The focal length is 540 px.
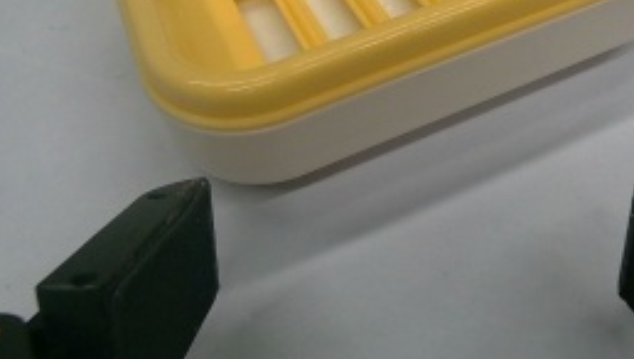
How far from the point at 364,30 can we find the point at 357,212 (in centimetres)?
4.1

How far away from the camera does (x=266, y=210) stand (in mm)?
123

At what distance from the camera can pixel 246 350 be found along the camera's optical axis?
0.349ft

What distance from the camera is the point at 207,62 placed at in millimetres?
134

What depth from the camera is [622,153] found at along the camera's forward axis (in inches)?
4.67

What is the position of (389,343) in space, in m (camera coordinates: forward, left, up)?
(0.103, -0.014, -0.032)

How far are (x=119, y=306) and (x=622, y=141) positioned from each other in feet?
0.372

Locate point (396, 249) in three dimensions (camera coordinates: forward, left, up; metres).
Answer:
(0.114, -0.017, -0.015)

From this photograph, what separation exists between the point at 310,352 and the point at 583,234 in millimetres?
62

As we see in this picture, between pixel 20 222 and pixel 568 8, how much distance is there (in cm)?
13.1

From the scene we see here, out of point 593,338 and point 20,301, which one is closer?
point 593,338

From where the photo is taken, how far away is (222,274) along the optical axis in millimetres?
116

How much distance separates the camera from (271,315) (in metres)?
0.110

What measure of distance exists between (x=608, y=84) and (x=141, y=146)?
0.120m

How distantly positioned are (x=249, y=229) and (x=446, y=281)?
4.5 cm

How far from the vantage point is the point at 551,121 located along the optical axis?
126mm

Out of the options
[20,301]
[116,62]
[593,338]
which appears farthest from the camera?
[116,62]

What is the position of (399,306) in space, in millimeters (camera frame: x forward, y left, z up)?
(107, -17, -26)

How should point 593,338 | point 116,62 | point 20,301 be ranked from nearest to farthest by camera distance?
point 593,338, point 20,301, point 116,62

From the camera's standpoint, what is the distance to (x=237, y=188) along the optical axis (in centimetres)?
12.7

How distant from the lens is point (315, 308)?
0.358 ft

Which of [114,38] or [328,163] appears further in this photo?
[114,38]

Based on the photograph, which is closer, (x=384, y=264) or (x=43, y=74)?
(x=384, y=264)
